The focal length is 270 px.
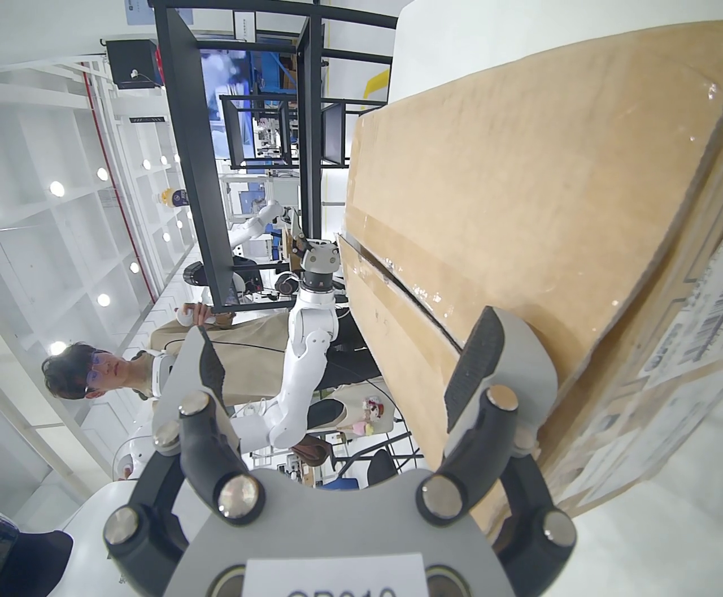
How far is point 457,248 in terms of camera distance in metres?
0.153

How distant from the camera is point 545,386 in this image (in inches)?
3.04

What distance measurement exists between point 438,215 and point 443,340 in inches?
2.91

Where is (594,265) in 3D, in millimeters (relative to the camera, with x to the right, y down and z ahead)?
(75, -10, 85)

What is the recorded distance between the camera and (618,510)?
215 millimetres

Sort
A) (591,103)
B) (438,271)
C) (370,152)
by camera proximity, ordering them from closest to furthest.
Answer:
1. (591,103)
2. (438,271)
3. (370,152)

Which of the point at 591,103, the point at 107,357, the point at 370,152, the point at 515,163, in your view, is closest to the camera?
the point at 591,103

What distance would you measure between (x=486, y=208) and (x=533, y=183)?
26 millimetres

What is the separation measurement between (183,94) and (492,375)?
0.911 meters

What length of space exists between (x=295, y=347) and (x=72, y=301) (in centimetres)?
549.2

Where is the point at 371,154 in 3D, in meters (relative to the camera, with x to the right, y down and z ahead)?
(0.011, -0.137, 0.261)

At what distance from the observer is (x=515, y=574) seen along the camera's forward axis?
5.8 cm

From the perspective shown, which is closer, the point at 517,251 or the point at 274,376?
the point at 517,251

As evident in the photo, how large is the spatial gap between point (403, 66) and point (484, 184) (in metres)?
0.554

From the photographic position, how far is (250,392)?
36.79 inches

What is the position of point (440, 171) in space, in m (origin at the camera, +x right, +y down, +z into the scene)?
(0.046, -0.071, 0.154)

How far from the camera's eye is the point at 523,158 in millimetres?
109

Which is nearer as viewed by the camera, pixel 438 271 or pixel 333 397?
pixel 438 271

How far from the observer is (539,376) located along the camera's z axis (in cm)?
7.8

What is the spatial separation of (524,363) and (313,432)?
139.3cm

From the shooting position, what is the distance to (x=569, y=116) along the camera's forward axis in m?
0.089

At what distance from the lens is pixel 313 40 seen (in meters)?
0.612

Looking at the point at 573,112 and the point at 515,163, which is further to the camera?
the point at 515,163
